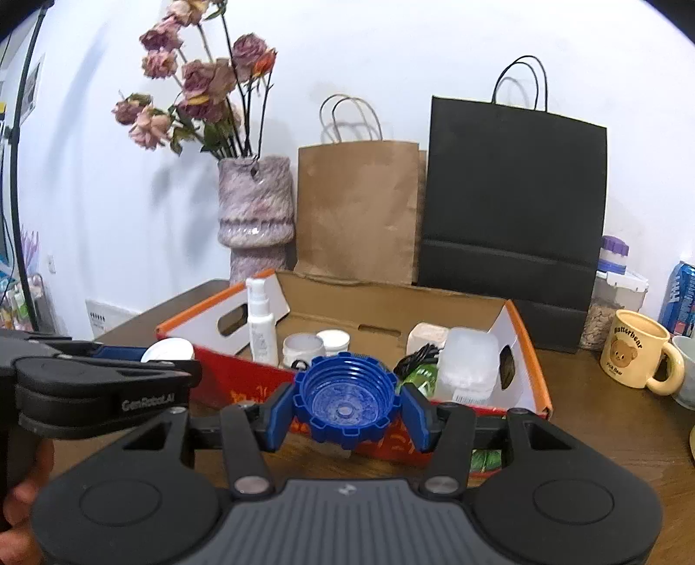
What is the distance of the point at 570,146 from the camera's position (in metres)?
0.304

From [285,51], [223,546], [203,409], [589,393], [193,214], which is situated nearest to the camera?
[223,546]

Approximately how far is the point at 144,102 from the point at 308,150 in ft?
1.169

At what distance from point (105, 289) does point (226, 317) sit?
87.6cm

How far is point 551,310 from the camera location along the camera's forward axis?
38.5 cm

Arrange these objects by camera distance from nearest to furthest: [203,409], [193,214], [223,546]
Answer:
[223,546], [203,409], [193,214]

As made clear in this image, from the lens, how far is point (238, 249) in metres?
0.513

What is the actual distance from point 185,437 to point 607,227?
2.034ft

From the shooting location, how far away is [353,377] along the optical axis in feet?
0.519

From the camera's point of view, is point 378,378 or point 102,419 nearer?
point 102,419

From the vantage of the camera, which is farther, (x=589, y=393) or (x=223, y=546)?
(x=589, y=393)

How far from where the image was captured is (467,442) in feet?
0.240

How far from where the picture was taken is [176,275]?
0.742 metres

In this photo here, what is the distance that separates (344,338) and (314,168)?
11.73 inches

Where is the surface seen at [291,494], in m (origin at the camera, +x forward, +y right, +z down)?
(0.052, -0.011, 0.033)

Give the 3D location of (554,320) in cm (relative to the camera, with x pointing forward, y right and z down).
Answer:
(38.8, 28.8, 0.9)

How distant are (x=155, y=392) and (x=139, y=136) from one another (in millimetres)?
470

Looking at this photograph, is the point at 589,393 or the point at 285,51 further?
the point at 285,51

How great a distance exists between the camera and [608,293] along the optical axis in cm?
35.5

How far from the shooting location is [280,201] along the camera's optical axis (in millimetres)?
494

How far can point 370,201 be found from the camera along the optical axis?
0.465m

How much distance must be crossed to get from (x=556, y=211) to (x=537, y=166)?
0.208 ft

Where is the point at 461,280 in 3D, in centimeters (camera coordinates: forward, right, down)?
(41.7, 15.2, -4.6)
